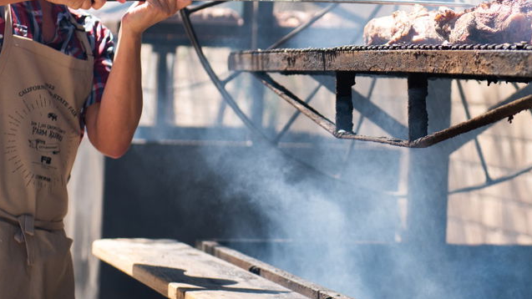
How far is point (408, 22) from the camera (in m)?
2.447
